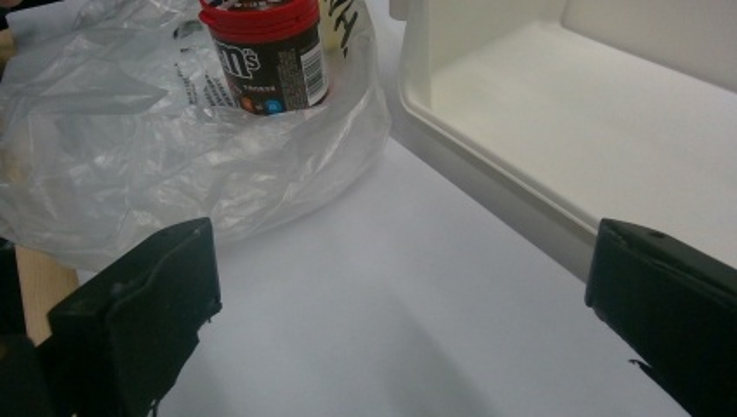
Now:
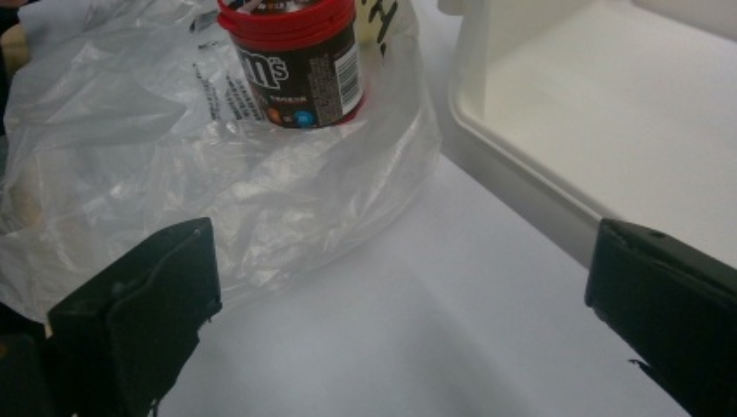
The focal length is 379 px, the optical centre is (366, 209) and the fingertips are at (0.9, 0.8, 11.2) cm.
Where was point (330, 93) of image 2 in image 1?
[297, 84]
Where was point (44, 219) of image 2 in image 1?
[32, 177]
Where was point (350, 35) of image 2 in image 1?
[314, 35]
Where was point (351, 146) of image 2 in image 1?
[313, 125]
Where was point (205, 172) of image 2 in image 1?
[183, 144]
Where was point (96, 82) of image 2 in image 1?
[86, 67]
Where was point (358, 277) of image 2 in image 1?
[316, 235]
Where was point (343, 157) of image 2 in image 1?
[305, 133]
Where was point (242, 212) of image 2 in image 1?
[214, 174]
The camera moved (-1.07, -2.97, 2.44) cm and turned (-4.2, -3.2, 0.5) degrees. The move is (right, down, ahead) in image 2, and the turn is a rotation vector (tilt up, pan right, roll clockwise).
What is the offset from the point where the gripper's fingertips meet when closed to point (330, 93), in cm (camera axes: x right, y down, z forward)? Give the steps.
Same point in image 1: (297, 84)
Lens distortion: small
With the camera's turn undone = (297, 84) rotated by (4.2, 3.2, -0.5) degrees = (316, 54)
Disparity in y = 54 - 93 = -39 px
Pixels from centre = 54 - 209 = -155 px
Depth = (focal length * move down - pixels from centre * move ahead) / disparity = (379 * (-2.97) - (-155) * 2.44) / (-39) = (-1125.63 - (-378.2)) / (-39) = -747.43 / (-39) = 19.2 cm
Right of the camera = (x - centre x) * depth / focal length = (330 - 366) * 19.2 / 379 = -1.8 cm
Down from the camera = (y - centre y) * depth / focal length = (93 - 209) * 19.2 / 379 = -5.9 cm
Offset = (right, down, depth) - fingertips = (-1.8, -5.9, 19.2) - (0.9, 0.8, 11.2) = (-2.7, -6.7, 8.0) cm
Would the fingertips close on that exact spot? no
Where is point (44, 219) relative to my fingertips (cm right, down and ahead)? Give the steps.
Same point in image 1: (32, 177)
Lens distortion: small
With the camera's turn undone = (32, 177) rotated by (4.2, 3.2, -0.5) degrees = (65, 154)
Disparity in y = 154 - 219 = -65 px
Pixels from centre = 154 - 209 = -55 px
Depth = (focal length * move down - pixels from centre * move ahead) / disparity = (379 * (-2.97) - (-55) * 2.44) / (-65) = (-1125.63 - (-134.2)) / (-65) = -991.43 / (-65) = 15.3 cm
Right of the camera ~ -13.2 cm
Down from the camera ~ 0.4 cm
Offset = (right, down, depth) - fingertips = (-13.2, 0.4, 15.3) - (0.9, 0.8, 11.2) = (-14.1, -0.4, 4.1) cm
Would the fingertips close on that exact spot? no
